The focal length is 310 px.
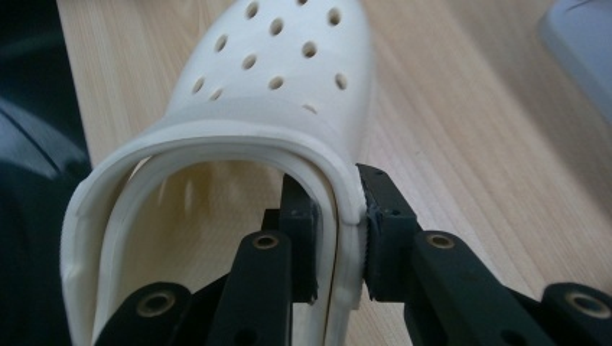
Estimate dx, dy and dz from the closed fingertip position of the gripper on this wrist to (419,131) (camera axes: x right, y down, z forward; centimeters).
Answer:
(6.8, -3.4, 9.8)

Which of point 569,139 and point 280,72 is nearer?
point 280,72

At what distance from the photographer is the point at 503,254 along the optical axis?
184mm

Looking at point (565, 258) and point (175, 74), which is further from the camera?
point (175, 74)

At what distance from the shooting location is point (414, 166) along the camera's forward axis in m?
0.204

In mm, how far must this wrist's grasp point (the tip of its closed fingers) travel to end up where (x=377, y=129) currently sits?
114

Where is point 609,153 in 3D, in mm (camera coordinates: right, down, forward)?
(192, -12, 197)

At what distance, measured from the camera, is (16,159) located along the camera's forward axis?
0.234 m

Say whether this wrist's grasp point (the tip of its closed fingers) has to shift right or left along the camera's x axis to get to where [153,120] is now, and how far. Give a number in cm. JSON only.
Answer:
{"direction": "left", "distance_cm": 11.9}

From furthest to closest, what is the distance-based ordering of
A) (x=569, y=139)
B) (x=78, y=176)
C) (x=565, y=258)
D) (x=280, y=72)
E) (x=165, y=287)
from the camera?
(x=78, y=176), (x=569, y=139), (x=565, y=258), (x=280, y=72), (x=165, y=287)

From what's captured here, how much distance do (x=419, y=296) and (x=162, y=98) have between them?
0.225 meters

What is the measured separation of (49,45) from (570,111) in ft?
1.311

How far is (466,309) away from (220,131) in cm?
6.5

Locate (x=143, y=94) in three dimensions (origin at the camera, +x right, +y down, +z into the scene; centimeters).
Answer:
(-12.2, -5.9, 23.6)

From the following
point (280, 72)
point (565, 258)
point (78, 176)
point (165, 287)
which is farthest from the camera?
point (78, 176)

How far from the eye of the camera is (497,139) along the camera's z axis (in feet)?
0.673

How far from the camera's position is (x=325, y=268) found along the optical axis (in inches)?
3.48

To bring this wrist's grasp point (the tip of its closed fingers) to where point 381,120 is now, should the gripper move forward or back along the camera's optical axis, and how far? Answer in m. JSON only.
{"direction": "forward", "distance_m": 0.102}

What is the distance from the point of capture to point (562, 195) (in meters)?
0.192

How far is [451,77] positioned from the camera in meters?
0.221

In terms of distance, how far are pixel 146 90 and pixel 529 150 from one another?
27.2cm

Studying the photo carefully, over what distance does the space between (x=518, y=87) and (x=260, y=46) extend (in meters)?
0.178

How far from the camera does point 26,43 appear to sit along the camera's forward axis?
263mm

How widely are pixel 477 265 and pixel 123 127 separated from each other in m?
0.241

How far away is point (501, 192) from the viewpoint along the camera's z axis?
195 millimetres

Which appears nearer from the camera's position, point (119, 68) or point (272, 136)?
point (272, 136)

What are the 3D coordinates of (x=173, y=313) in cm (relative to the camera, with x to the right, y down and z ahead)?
(-2.3, 2.5, 5.4)
